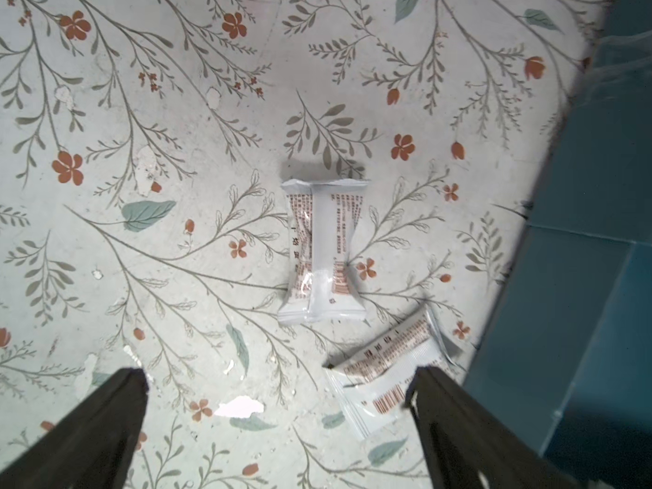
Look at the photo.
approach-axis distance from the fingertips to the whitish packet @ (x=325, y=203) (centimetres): 10.7
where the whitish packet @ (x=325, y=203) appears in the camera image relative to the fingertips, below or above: above
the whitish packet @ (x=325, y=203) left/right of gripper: right
